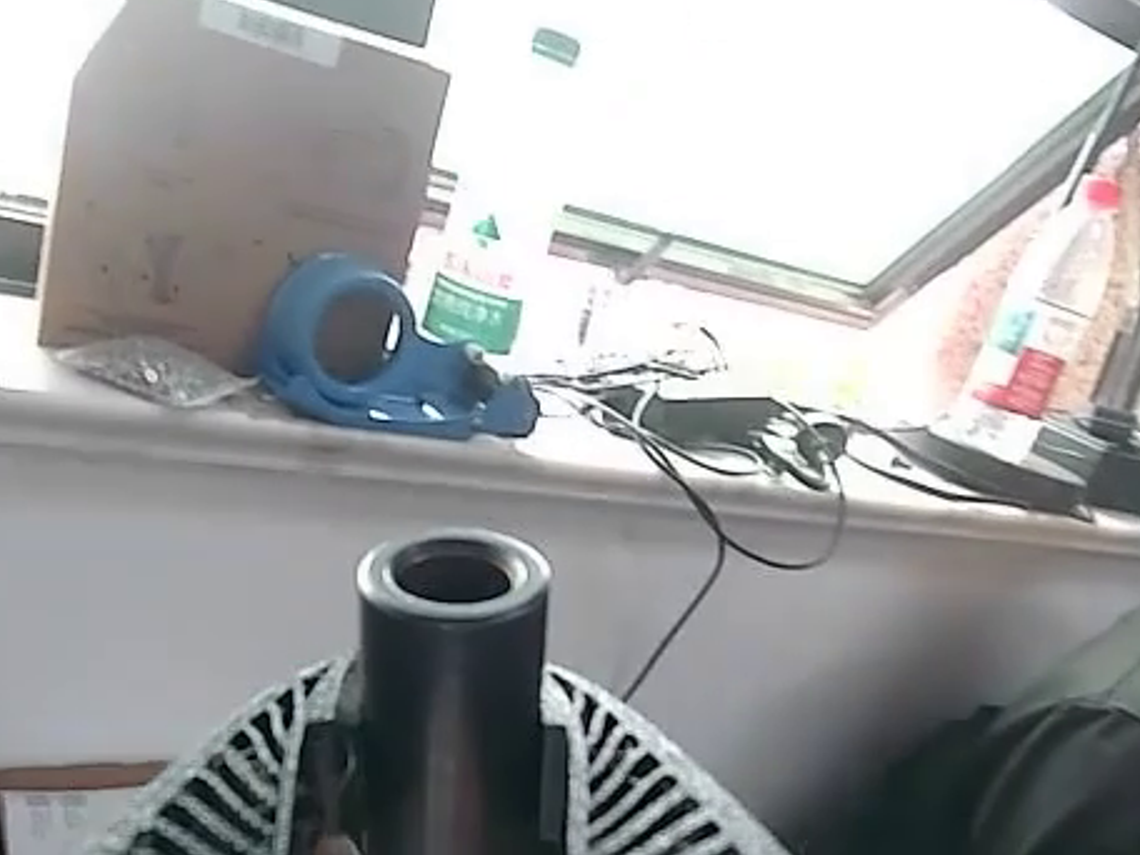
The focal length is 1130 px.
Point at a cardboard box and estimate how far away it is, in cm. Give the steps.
Pixel: (251, 133)
Edge pixels: (67, 149), (421, 214)
Span in the image = sqrt((421 - 67)^2 + (214 - 149)^2) = 360 px
Actual span: about 19.4 cm
Depth = focal length * actual span / span in the image = 1130 * 19.4 / 360 = 60.9 cm
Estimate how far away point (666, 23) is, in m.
0.884
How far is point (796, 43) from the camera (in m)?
0.940
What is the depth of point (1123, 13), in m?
0.978
